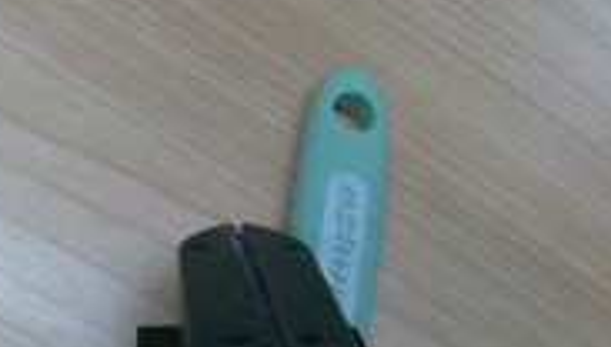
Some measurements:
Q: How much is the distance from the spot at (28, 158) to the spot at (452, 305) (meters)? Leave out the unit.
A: 0.074
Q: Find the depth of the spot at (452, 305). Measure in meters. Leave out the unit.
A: 0.126
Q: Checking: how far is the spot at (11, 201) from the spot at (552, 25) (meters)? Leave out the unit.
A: 0.110
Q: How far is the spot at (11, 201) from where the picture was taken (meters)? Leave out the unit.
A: 0.106
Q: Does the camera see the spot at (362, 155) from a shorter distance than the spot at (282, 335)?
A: nope
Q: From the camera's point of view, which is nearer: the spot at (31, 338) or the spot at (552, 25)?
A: spot at (31, 338)
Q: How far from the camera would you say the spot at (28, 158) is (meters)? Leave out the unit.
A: 0.110
